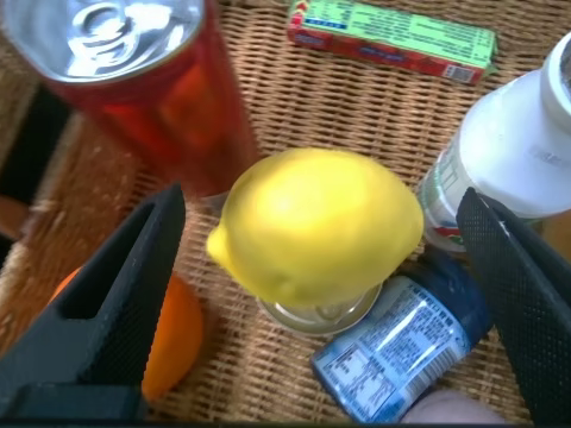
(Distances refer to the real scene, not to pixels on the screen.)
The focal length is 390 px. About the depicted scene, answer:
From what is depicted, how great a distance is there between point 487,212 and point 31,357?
0.371 feet

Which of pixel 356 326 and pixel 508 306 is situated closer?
pixel 508 306

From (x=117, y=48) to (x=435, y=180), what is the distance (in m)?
0.137

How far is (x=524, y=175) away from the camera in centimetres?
12.4

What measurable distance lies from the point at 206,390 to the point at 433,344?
0.127 metres

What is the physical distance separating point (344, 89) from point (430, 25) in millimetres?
65

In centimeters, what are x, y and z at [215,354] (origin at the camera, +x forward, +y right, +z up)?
(22.2, -4.0, -8.1)

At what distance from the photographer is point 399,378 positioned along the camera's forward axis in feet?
0.546

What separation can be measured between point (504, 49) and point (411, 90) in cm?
6.8

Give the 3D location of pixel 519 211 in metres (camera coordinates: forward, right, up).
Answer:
(0.136, 0.084, 0.001)

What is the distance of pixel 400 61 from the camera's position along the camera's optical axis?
24.8 cm

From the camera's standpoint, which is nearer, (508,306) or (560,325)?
(560,325)

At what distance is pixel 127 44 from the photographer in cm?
10.1

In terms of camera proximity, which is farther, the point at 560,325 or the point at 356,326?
the point at 356,326

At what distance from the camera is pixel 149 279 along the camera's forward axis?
3.63 inches

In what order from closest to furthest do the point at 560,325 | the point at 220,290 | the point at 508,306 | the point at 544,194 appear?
the point at 560,325 → the point at 508,306 → the point at 544,194 → the point at 220,290

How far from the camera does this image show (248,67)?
0.268m

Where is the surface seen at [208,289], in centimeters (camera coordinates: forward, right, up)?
(23.3, -4.6, -4.5)

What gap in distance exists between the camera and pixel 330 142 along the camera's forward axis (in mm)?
250

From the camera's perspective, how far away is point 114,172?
0.230 metres

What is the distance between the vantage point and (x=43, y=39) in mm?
103

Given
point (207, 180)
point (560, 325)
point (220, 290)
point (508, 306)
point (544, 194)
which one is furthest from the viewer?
point (220, 290)

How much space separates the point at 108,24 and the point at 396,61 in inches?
7.68
